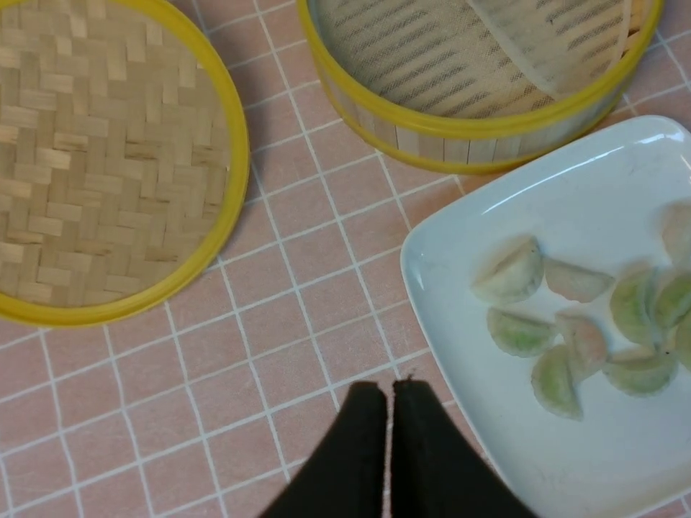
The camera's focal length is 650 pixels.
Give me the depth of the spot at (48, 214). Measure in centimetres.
50.3

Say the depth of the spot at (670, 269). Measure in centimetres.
44.4

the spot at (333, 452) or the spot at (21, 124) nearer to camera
spot at (333, 452)

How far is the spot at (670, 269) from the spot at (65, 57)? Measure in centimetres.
46.8

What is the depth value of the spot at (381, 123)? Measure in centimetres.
45.5

